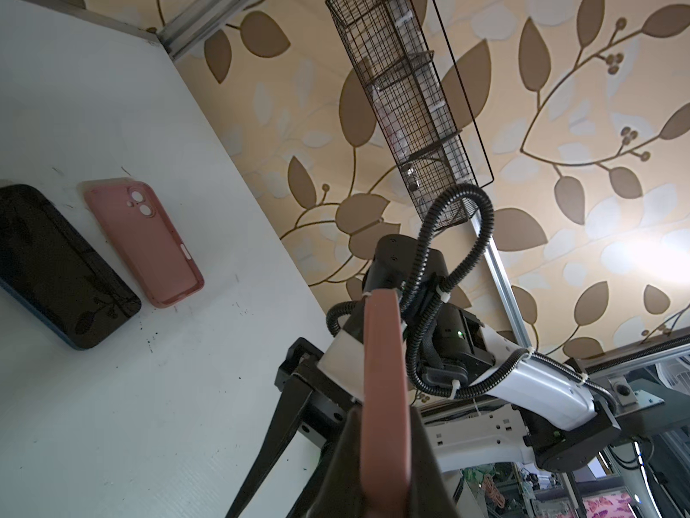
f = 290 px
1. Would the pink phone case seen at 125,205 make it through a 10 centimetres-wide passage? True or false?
True
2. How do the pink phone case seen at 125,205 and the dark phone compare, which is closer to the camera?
dark phone
